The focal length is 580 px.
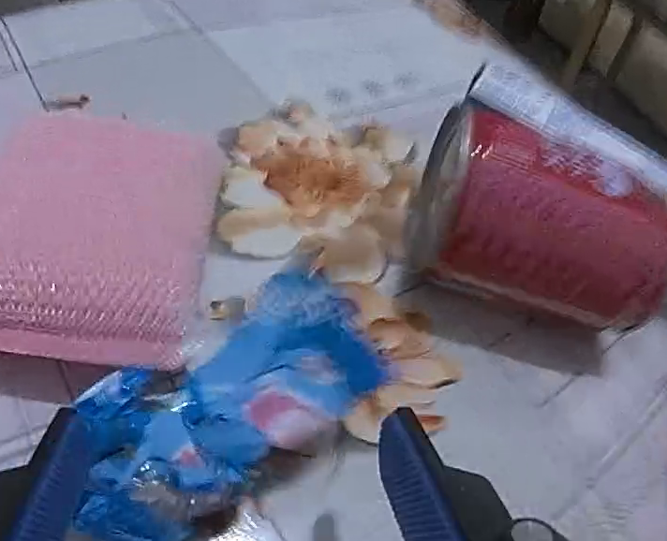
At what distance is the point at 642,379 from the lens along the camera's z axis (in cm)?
21.8

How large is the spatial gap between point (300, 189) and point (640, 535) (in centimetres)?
19.3

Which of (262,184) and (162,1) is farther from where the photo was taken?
(162,1)

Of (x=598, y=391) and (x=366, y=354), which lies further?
(x=598, y=391)

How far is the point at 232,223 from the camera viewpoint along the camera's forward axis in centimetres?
22.0

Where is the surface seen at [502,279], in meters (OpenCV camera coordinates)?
(0.057, 0.003, 0.187)

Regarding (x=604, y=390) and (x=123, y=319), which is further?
(x=604, y=390)

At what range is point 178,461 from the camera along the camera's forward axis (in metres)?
0.12

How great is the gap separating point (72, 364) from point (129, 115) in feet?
0.43

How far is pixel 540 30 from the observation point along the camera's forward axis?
1626 millimetres

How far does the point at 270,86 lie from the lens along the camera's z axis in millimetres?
285

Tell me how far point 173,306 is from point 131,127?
3.19 inches

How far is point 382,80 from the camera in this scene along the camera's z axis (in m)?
0.31

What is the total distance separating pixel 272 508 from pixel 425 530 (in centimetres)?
7.5

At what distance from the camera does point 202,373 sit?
0.14 m

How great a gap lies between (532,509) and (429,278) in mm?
96

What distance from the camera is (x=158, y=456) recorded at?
12.3 centimetres

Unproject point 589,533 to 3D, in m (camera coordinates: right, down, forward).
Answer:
(0.092, 0.087, 0.170)

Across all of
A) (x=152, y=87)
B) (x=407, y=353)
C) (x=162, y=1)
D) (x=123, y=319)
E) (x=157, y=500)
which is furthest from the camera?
(x=162, y=1)

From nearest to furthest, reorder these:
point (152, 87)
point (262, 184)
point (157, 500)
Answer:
1. point (157, 500)
2. point (262, 184)
3. point (152, 87)

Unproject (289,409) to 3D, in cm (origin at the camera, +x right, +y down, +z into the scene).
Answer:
(-1.1, 3.5, 14.4)

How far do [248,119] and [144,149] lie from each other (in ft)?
0.27

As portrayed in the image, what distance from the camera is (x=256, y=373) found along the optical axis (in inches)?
5.79
